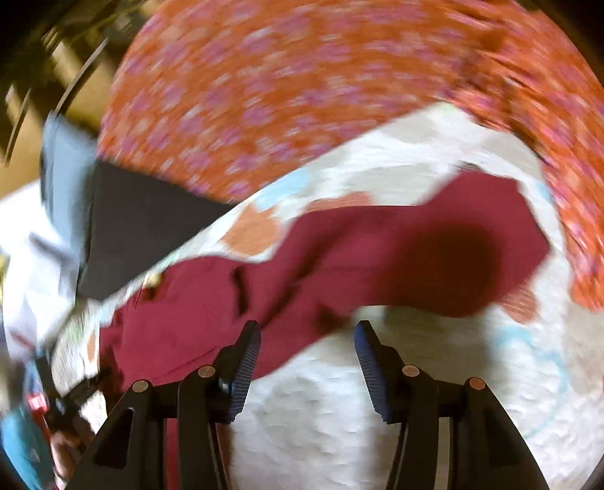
What's the range from the camera to the spot at pixel 216,141?
(a) 89 millimetres (b) 286 millimetres (c) 159 millimetres (d) 513 millimetres
Answer: b
how far away is the spot at pixel 151,175 from the camera in this shot
(a) 297 millimetres (b) 540 millimetres (c) 163 millimetres (d) 89 millimetres
Answer: a
I need to know if the spot at pixel 327,178 is closer than 600 millimetres to the camera.
(a) Yes (b) No
Answer: a
Which is at less depth: the spot at pixel 385,396 or the spot at pixel 260,313?
(a) the spot at pixel 385,396 (b) the spot at pixel 260,313
Answer: a
Find the distance between the spot at pixel 160,107 and the camera.
(a) 220 millimetres (b) 447 millimetres (c) 108 millimetres (d) 53 millimetres
Answer: a
Let me know the depth of the spot at pixel 373,375.
(a) 84 millimetres (b) 44 millimetres
Answer: a
how far is it the spot at pixel 373,375 to the spot at pixel 327,178
(a) 100 millimetres (b) 161 millimetres (c) 63 millimetres (d) 258 millimetres
Answer: d
